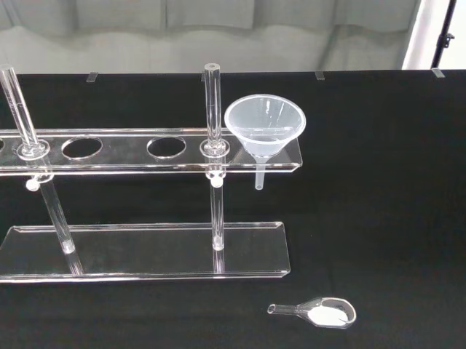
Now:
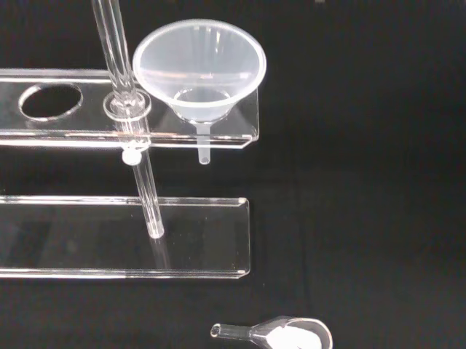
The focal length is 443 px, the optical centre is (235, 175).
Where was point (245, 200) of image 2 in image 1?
[280, 223]
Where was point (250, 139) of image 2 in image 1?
[296, 165]
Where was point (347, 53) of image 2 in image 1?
[346, 118]
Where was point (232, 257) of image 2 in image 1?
[275, 262]
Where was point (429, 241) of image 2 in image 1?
[420, 248]
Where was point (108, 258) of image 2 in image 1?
[185, 265]
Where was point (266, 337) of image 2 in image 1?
[307, 311]
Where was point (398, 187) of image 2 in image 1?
[394, 212]
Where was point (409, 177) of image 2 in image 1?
[402, 205]
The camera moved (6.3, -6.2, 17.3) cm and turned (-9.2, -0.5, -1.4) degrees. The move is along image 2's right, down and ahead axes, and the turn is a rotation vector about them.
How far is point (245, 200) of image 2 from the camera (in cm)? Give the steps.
Match in image 1: (280, 223)
Lens distortion: small
With the camera's turn undone = (280, 223) rotated by (9.2, 0.5, 1.4) degrees = (283, 153)
Shift in y = 153 - 200 = -47 px
Pixels from centre = 153 - 175 = -22 px
Depth = (focal length × move down - pixels from centre × move ahead) / shift = (443 × (-6.2) - (-22) × 17.3) / (-47) = (-2746.6 - (-380.6)) / (-47) = -2366 / (-47) = 50.3 cm
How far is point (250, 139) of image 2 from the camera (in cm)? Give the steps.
Match in image 1: (296, 165)
Lens distortion: small
With the camera's turn undone = (296, 165) rotated by (9.2, 0.5, 1.4) degrees = (302, 94)
Shift in x = 302 - 250 = 52 px
Pixels from centre = 302 - 235 = 67 px
Depth = (focal length × move right - pixels from centre × move ahead) / shift = (443 × 6.3 - 67 × 17.3) / 52 = (2790.9 - 1159.1) / 52 = 1631.8 / 52 = 31.4 cm
